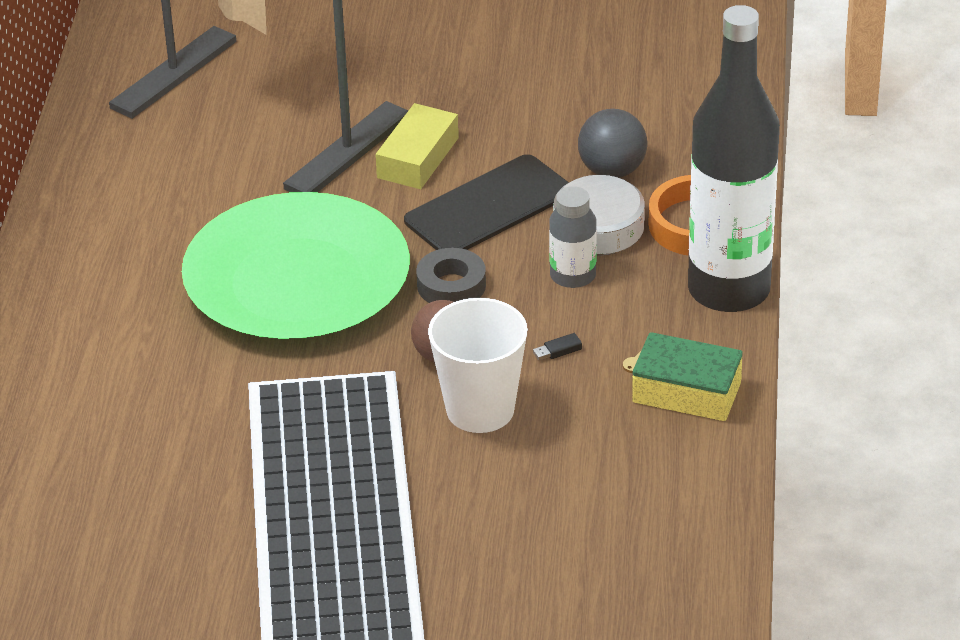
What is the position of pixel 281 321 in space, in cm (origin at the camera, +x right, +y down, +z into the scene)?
(-18.0, 0.1, 260.3)

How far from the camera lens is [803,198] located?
392.1 centimetres

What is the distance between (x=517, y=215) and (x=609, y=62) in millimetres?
271

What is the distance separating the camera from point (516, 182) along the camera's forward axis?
2.742 m

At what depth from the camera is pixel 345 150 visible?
109.43 inches

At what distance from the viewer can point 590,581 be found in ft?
7.724

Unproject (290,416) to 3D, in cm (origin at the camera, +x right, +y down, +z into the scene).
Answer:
(-16.5, 8.4, 248.8)

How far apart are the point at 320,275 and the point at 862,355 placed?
3.973 feet

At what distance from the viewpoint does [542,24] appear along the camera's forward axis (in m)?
2.952

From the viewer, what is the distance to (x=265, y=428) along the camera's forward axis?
2.481 metres

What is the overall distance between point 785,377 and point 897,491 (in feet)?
0.792

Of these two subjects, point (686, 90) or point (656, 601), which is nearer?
point (656, 601)

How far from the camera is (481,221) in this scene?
8.852 ft

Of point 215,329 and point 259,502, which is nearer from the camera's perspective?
point 259,502

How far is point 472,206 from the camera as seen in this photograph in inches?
106.91

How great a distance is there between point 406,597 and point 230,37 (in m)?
0.818
